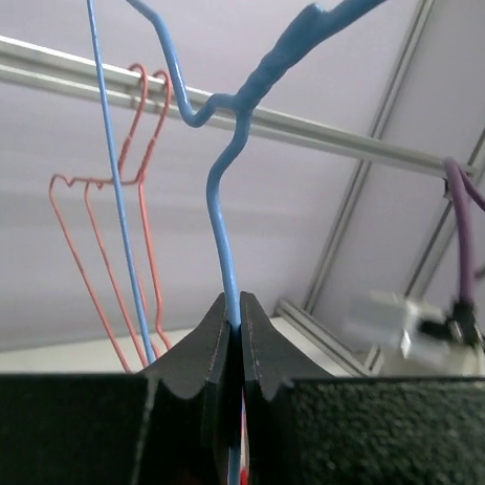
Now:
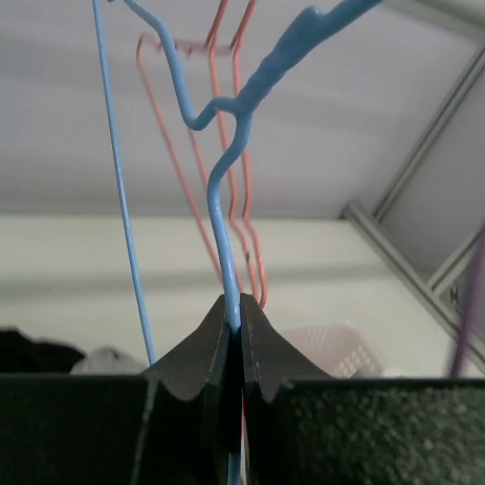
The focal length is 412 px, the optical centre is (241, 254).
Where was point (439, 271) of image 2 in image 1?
[372, 352]
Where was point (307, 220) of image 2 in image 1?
hidden
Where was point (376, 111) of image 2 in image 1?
[284, 214]
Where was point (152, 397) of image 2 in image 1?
on the gripper
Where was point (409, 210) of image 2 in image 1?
[333, 298]
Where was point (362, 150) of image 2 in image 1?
[279, 250]
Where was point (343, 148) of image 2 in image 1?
[261, 250]
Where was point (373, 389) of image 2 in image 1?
on the gripper
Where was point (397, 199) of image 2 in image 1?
[321, 290]
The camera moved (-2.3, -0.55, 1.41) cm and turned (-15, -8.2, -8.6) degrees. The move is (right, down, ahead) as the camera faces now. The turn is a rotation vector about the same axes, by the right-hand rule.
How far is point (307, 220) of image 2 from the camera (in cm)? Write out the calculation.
Same point in image 1: hidden, so can't triangulate
Depth by eye ≈ 101.2 cm
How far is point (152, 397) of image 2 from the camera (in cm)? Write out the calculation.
Same point in image 1: it moves with the camera, so can't triangulate
Depth by eye ≈ 3.3 cm
